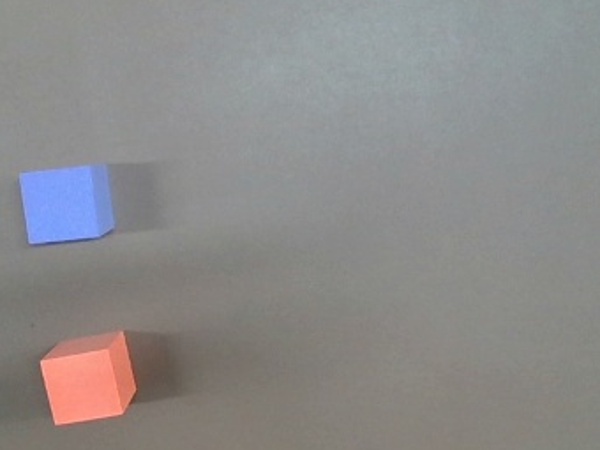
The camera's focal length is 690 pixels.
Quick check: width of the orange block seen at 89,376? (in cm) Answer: 7.5 centimetres
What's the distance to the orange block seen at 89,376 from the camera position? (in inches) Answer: 23.3 inches
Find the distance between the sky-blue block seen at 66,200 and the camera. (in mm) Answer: 569 millimetres
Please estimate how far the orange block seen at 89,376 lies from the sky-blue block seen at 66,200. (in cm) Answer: 15.4 centimetres
